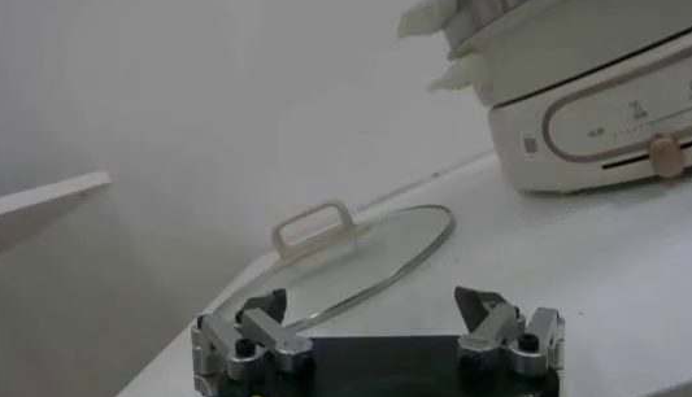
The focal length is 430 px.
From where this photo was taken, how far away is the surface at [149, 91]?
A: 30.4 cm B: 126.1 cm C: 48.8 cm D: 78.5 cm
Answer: D
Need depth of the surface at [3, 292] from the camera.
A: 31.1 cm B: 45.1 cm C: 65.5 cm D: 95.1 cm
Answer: D
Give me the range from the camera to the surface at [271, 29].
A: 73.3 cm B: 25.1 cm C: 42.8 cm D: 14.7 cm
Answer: A
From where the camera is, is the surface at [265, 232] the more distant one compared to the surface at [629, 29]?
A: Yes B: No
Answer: A
